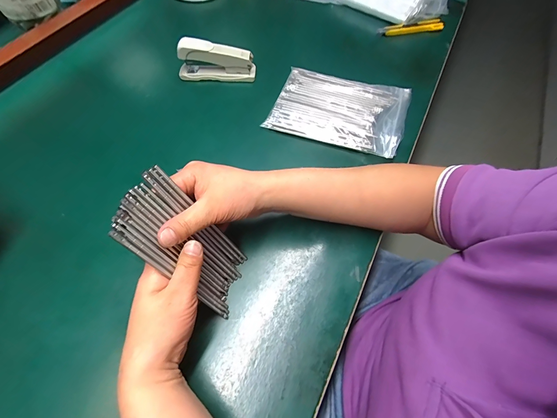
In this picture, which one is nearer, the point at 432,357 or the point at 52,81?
the point at 432,357

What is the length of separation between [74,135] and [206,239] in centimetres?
39.6

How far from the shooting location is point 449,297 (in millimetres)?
243

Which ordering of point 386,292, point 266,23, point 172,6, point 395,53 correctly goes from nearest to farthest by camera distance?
point 386,292
point 395,53
point 172,6
point 266,23

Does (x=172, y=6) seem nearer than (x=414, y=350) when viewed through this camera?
No

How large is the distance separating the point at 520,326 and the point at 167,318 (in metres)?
0.26

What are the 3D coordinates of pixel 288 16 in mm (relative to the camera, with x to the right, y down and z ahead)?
(23, -446, 643)

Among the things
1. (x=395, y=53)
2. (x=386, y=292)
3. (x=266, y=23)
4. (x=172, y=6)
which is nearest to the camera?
(x=386, y=292)

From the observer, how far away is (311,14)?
2.001 feet

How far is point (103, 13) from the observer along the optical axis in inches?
24.04

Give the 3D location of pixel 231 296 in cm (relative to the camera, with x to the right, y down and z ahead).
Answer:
(-5.1, 9.6, 30.1)

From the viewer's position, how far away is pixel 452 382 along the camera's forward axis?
0.21 meters

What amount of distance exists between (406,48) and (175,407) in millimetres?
606

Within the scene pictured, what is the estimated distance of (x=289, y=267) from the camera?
1.034 feet

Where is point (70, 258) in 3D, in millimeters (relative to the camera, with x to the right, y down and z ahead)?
(-247, 58, 328)

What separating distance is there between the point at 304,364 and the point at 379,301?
19.8 cm

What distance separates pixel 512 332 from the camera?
0.20 m

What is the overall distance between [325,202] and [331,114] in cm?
18.7

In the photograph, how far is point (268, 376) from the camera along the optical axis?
26.5cm

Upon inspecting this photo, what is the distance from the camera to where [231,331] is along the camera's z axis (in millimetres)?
284

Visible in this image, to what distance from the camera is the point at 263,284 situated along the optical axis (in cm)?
30.6

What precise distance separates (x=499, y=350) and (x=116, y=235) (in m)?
0.29

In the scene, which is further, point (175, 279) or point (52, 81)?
point (52, 81)
